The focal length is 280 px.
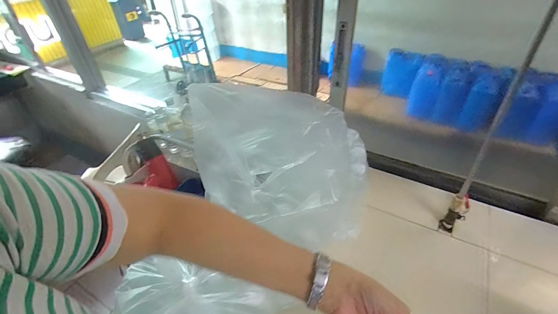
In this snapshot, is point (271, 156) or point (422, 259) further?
point (422, 259)

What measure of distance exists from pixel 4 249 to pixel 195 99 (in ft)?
1.302

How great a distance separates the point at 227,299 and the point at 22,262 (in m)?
0.282

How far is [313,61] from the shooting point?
88.5 centimetres

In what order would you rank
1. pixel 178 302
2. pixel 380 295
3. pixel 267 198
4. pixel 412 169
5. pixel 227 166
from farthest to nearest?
pixel 412 169
pixel 227 166
pixel 267 198
pixel 178 302
pixel 380 295

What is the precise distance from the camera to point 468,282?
66.7 centimetres

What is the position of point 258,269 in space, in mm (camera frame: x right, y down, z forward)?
(-23, 124, 312)

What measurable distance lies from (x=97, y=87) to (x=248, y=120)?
1458mm

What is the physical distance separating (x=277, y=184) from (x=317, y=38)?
532mm

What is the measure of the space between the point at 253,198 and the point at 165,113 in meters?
0.799

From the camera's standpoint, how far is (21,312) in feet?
0.531

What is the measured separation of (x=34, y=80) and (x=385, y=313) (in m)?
2.452

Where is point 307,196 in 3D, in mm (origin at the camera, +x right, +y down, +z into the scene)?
(48, 66, 473)

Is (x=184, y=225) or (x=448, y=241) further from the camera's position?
(x=448, y=241)

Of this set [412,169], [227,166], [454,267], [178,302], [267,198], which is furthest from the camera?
[412,169]

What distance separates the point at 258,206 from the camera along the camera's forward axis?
0.493 meters

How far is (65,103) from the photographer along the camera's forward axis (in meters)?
1.802

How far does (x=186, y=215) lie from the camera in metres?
0.324

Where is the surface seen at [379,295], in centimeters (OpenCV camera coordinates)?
(10.5, 14.5, 29.7)

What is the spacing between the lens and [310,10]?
790mm

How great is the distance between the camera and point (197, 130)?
1.700ft

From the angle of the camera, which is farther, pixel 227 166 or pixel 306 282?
pixel 227 166

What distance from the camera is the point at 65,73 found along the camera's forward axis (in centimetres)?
179.1
